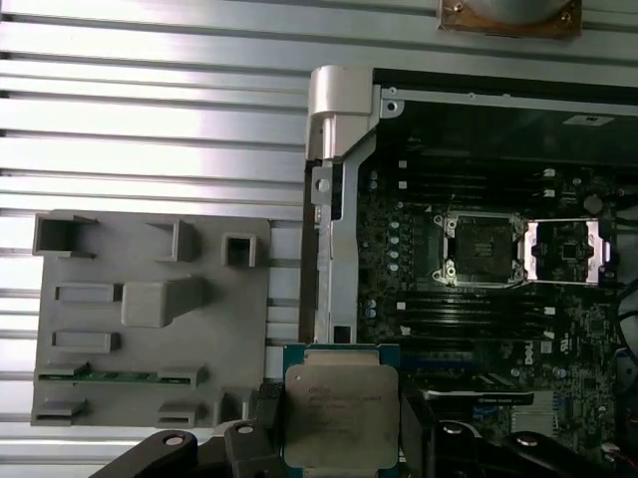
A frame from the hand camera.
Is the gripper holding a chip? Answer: Yes, a square processor chip is held between its fingers.
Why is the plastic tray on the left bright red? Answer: The plastic tray on the left is grey, not red.
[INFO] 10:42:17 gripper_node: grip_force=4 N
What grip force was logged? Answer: 4 N
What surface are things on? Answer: A ridged, silvery metal surface
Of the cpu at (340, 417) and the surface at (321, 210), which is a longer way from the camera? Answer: The surface at (321, 210).
